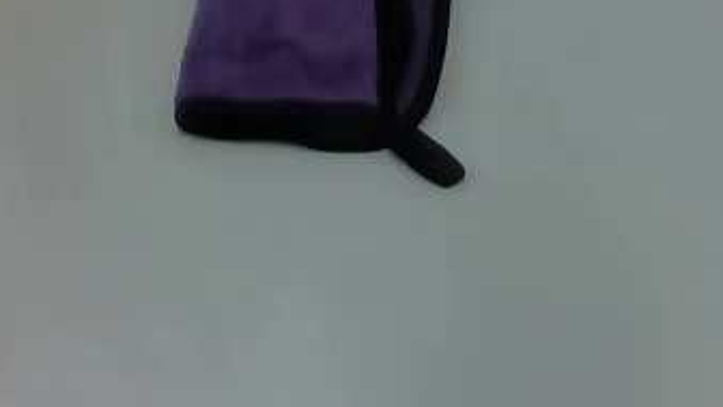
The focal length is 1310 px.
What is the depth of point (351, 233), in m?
0.546
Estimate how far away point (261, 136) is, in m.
0.567
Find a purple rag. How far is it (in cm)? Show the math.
Location: (315, 48)
Edges: (192, 32), (439, 67)
Apparent span = sqrt((439 - 192)^2 + (67 - 32)^2) = 249 px
Real span ≈ 11.1 cm
Distance = focal length * real span / apparent span = 1310 * 11.1 / 249 = 58.4 cm
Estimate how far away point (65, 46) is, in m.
0.595
